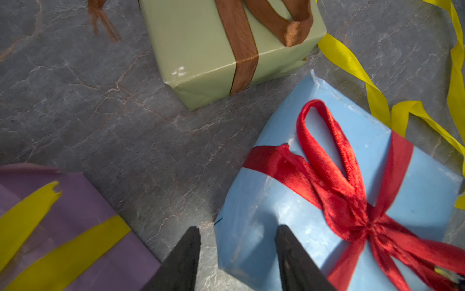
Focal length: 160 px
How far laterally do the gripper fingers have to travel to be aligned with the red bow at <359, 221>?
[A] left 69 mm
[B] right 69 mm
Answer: B
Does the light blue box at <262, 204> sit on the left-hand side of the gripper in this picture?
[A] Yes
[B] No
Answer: B
